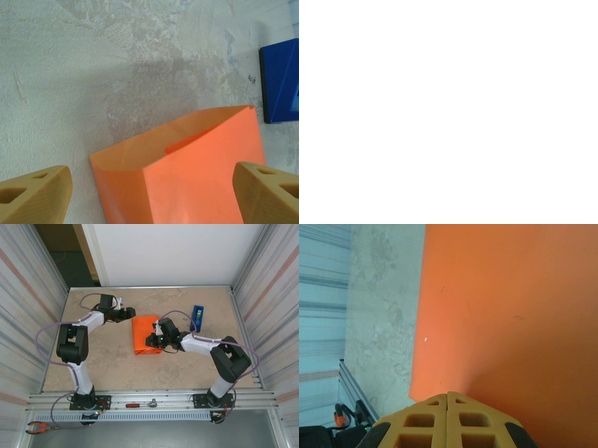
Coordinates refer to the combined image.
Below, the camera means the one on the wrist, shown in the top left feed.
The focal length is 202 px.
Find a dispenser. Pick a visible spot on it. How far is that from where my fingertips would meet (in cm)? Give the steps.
Where the fingertips would meet: pixel (150, 172), depth ≈ 9.4 cm
Dispenser: pixel (284, 79), depth ≈ 36.2 cm
Forward = object depth − fingertip depth = 36.2 − 9.4 = 26.8 cm
Right of the fingertips ≈ 24.6 cm
Down from the fingertips ≈ -7.0 cm
Straight-line distance = √(forward² + right² + down²) = √(26.8² + 24.6² + (-7.0)²) = 37.0 cm
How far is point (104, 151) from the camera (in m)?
0.17
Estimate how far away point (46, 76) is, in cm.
15.1
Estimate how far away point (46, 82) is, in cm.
15.1
